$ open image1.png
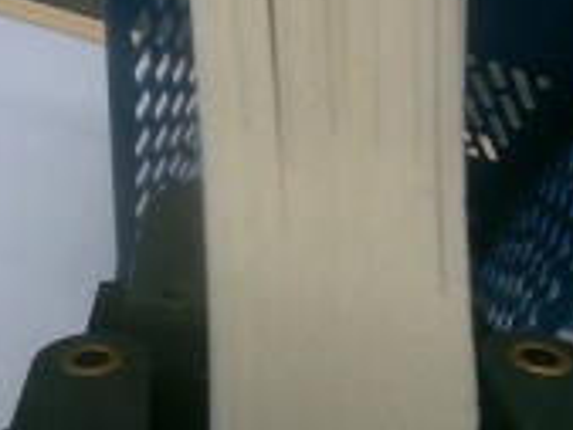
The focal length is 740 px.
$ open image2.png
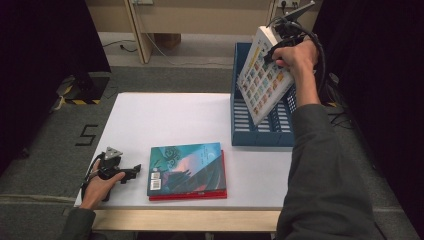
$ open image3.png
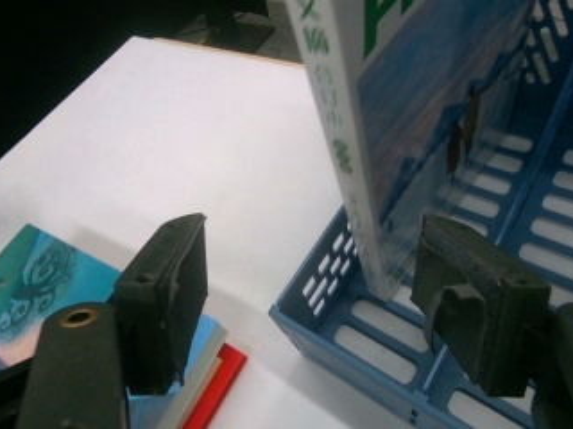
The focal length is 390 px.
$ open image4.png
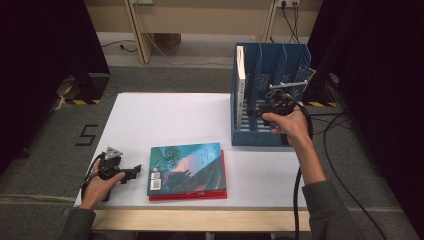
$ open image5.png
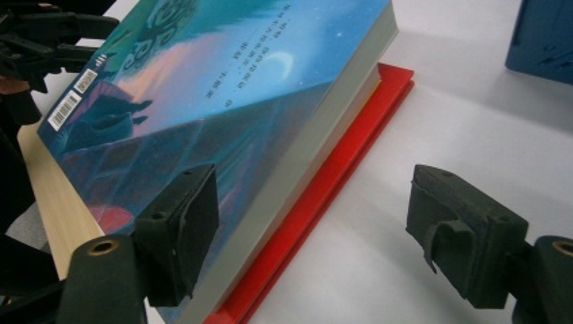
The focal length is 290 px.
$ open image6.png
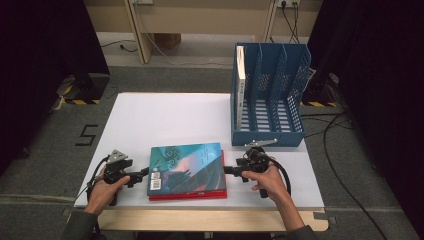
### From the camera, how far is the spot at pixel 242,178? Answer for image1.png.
about 7.0 centimeters

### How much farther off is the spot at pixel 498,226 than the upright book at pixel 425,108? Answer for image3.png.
about 10.2 centimeters

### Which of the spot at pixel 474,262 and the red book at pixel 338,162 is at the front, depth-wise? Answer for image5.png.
the spot at pixel 474,262

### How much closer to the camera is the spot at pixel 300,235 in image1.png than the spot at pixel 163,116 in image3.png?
40.7 centimeters

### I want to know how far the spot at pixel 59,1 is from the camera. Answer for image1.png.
about 123.1 centimeters

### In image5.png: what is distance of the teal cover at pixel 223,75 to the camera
about 16.4 centimeters

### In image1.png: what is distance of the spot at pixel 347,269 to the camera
about 7.0 centimeters

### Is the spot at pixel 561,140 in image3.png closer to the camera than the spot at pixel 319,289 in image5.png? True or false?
false

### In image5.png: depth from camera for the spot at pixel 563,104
about 12.7 centimeters

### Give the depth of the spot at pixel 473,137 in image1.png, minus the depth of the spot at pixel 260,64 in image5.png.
23.6 centimeters

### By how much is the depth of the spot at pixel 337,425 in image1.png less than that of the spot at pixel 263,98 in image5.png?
7.4 centimeters

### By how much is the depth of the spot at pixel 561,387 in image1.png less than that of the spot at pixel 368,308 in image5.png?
5.0 centimeters

